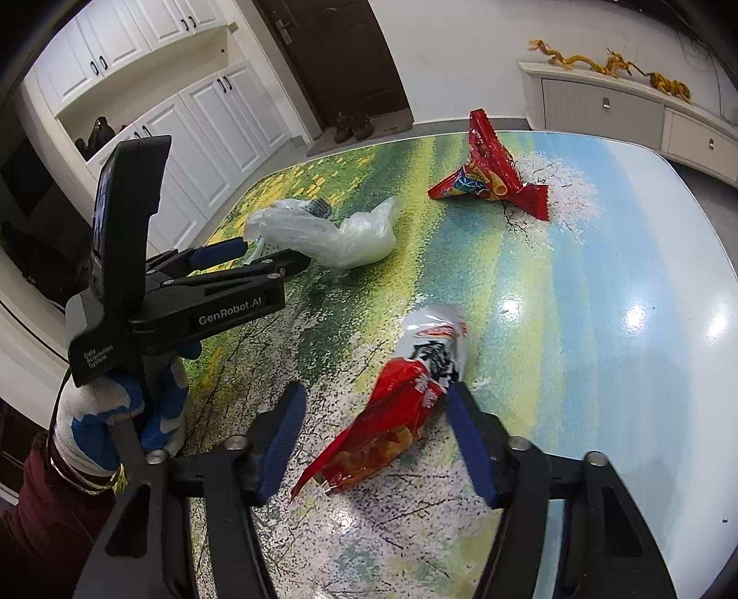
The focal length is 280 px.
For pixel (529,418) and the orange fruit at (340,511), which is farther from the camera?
No orange fruit in this image
